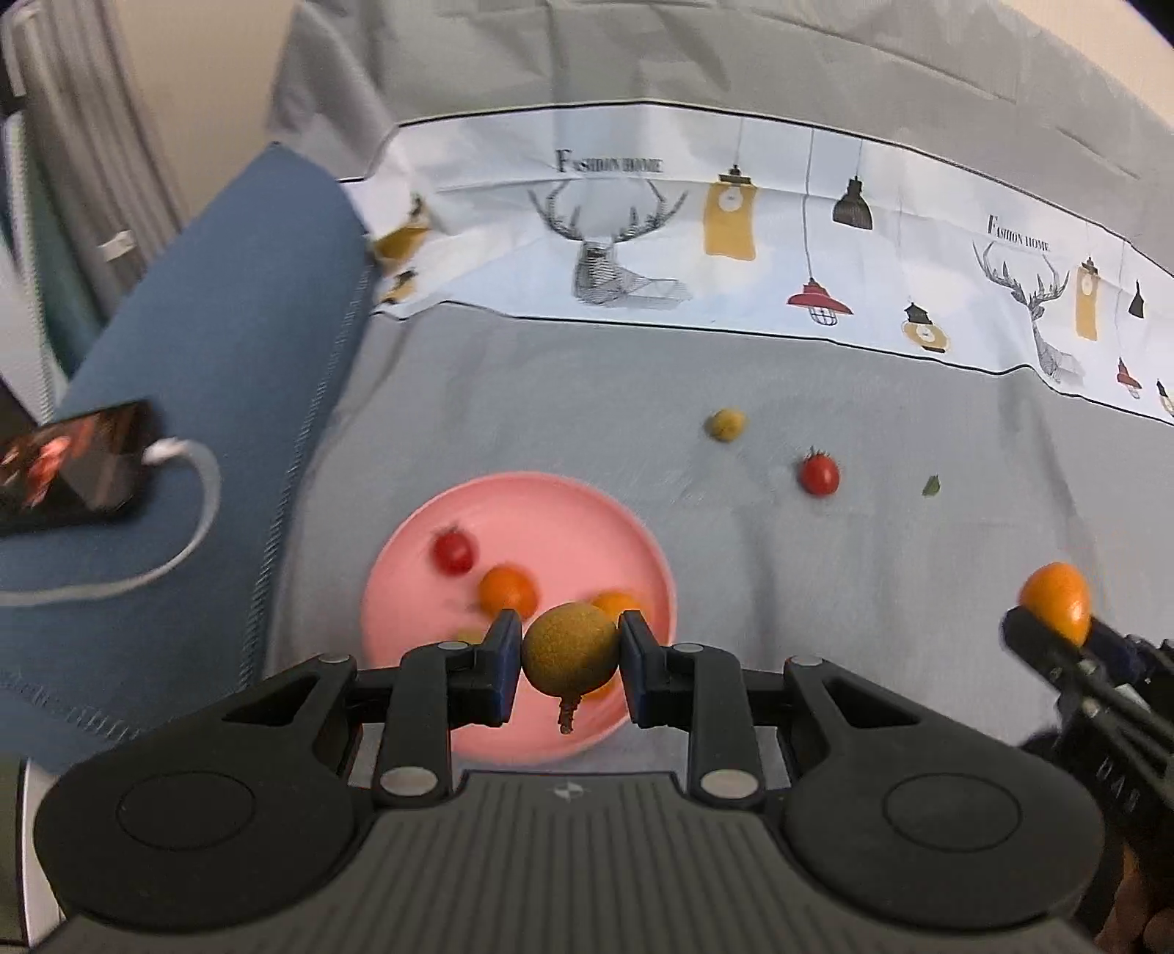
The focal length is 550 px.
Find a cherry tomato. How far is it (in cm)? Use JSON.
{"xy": [453, 551], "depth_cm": 36.0}
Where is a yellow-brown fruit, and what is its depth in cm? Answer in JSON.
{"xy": [724, 424], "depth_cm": 44.1}
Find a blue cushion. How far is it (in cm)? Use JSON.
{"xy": [220, 353], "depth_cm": 31.4}
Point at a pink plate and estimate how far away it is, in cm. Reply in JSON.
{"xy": [558, 507], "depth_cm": 39.0}
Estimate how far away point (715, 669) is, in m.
0.095
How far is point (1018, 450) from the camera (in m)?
0.437
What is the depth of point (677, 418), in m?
0.461
